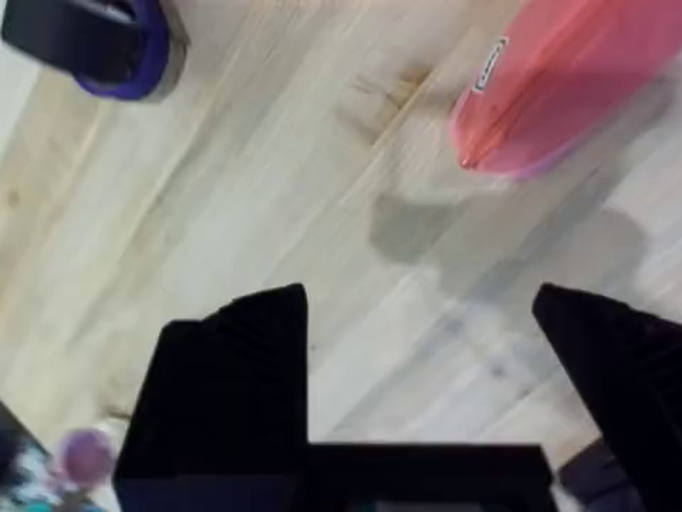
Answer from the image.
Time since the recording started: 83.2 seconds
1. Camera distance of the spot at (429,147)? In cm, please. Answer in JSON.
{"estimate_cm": 41.7}
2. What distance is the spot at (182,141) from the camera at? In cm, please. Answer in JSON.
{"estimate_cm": 48.1}
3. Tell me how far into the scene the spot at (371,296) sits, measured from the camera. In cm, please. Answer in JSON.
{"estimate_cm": 45.6}
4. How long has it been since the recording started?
It has been 83.2 seconds since the recording started.
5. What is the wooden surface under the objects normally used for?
Putting things on
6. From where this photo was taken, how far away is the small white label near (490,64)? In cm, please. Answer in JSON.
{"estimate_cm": 35.2}
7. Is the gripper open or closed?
Open
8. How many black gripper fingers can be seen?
Two
